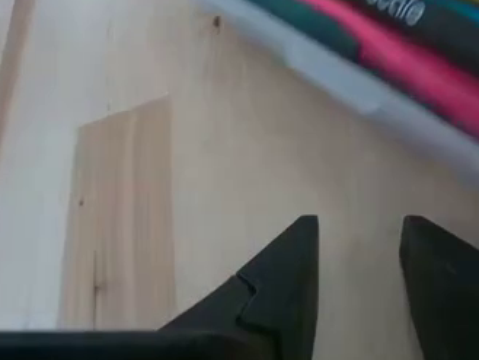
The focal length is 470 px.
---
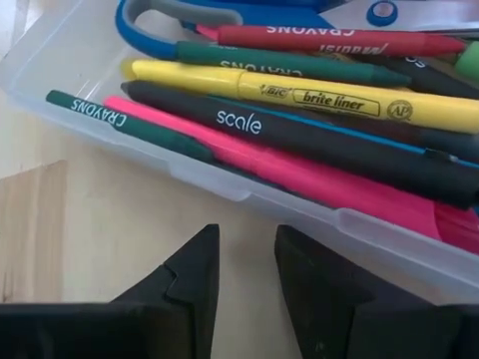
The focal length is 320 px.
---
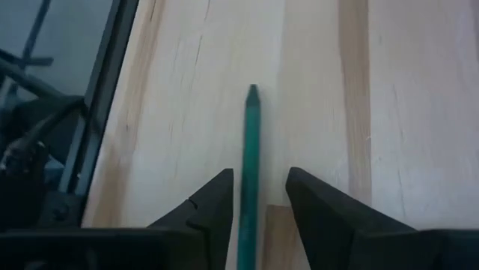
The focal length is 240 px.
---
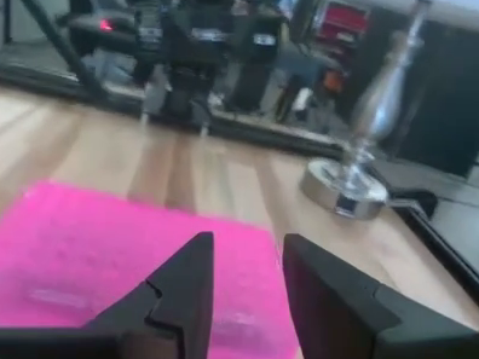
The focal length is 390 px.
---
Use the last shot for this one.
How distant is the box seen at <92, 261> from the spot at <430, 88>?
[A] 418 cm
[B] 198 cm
A
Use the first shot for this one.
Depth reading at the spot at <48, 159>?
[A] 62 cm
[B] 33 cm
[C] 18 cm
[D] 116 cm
C
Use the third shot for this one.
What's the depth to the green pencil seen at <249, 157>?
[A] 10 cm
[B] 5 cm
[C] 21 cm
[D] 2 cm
A
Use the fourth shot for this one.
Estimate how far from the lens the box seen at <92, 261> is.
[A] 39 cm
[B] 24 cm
B
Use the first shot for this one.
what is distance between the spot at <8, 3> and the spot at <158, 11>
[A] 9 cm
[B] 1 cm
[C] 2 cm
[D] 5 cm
A
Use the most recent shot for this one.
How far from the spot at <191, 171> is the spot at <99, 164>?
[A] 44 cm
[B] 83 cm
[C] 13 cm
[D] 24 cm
C
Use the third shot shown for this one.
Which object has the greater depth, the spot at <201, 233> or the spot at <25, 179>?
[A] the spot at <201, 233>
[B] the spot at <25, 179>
B
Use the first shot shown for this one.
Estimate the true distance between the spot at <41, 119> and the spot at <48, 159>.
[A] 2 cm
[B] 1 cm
A
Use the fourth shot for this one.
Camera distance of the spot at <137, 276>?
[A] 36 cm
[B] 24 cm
B
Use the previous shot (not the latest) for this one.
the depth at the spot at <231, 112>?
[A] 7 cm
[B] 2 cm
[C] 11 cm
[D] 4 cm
C
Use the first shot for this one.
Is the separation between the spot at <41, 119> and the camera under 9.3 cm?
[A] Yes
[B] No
B
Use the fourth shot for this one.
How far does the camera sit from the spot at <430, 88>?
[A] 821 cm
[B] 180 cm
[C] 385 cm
C
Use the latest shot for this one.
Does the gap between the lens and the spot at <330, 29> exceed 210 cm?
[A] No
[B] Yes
B
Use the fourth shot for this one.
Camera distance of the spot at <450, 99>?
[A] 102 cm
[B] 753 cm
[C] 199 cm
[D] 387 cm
D
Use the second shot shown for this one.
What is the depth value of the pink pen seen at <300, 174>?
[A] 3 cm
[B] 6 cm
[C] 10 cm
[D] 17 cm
C
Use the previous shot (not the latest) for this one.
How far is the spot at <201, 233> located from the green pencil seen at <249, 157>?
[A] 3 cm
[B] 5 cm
B
